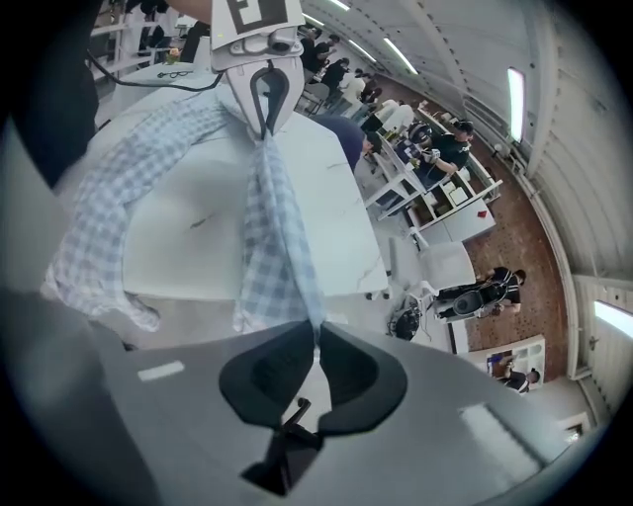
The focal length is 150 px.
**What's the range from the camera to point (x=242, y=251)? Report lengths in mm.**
185 mm

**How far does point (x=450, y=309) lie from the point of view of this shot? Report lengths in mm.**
1943 mm

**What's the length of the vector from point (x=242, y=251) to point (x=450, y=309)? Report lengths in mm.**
3081 mm

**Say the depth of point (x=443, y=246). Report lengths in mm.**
1178 mm

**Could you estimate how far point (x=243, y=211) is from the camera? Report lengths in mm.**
208 mm

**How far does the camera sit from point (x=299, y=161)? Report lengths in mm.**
340 mm

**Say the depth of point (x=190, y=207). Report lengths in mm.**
163 mm

